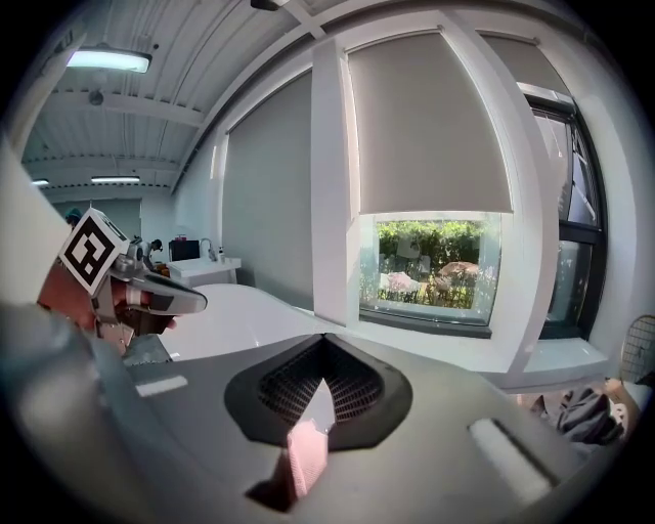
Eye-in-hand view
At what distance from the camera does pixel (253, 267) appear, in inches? About 54.0 inches
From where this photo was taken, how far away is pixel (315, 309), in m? About 0.836 meters
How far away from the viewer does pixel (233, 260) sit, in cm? About 124.9 centimeters
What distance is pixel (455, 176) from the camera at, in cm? About 52.8 centimeters
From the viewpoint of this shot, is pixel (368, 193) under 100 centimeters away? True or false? True
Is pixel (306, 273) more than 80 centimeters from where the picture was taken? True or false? True
